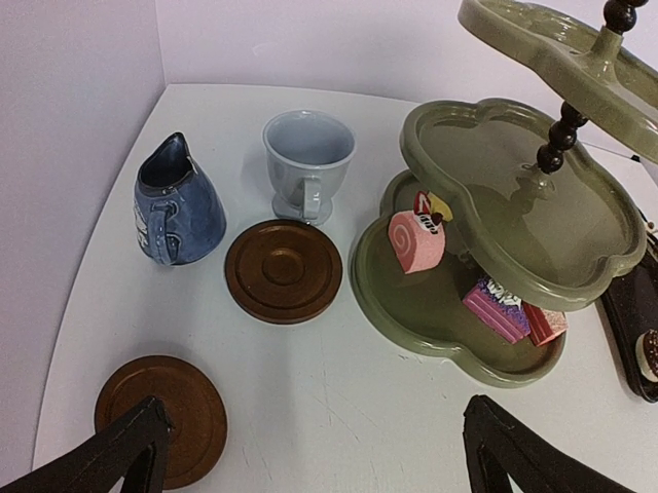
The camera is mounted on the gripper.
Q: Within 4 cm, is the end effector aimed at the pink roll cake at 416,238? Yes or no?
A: no
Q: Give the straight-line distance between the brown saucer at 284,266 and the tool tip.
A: roughly 23.8 cm
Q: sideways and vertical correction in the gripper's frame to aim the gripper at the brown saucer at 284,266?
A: left 3.4 cm; down 7.4 cm
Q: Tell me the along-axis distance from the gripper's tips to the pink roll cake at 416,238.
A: roughly 22.1 cm
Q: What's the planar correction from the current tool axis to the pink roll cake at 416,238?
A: right 8.8 cm; down 4.4 cm
